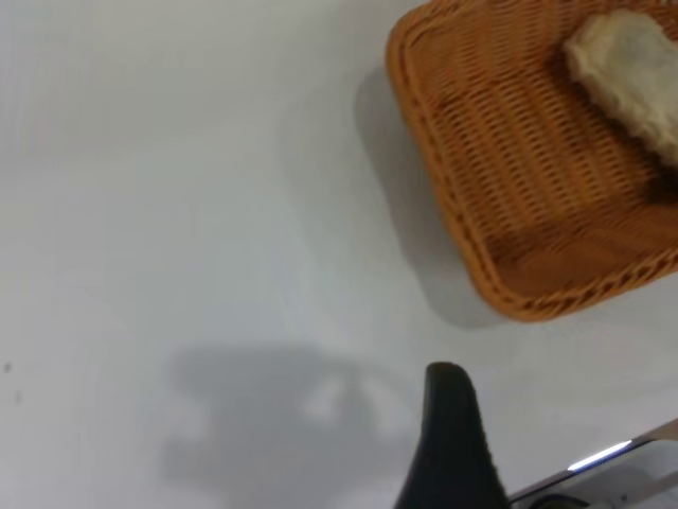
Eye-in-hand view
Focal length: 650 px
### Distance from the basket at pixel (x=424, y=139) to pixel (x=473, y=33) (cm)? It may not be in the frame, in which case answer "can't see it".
10.1 centimetres

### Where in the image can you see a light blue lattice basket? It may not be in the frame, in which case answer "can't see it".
can't see it

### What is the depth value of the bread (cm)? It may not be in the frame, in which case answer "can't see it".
44.4 centimetres

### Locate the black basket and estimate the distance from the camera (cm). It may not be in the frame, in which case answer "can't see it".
can't see it

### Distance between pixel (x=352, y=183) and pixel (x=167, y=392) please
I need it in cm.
19.1 centimetres

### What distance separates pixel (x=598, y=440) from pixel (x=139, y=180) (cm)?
36.6 centimetres

